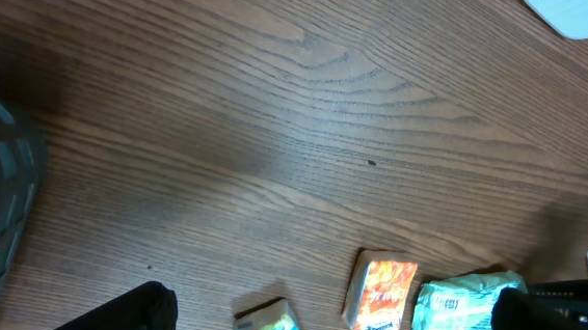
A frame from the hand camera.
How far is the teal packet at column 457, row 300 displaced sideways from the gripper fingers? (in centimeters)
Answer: 12.9 right
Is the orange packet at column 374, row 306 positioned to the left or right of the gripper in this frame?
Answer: right
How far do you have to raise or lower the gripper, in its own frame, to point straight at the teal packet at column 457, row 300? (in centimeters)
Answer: 18.4 down
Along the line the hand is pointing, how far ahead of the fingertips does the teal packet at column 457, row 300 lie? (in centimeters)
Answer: 18.3
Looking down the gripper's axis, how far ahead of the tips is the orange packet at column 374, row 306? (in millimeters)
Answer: 156
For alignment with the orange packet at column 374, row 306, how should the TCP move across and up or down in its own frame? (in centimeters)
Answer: 4.0 right, 16.4 down
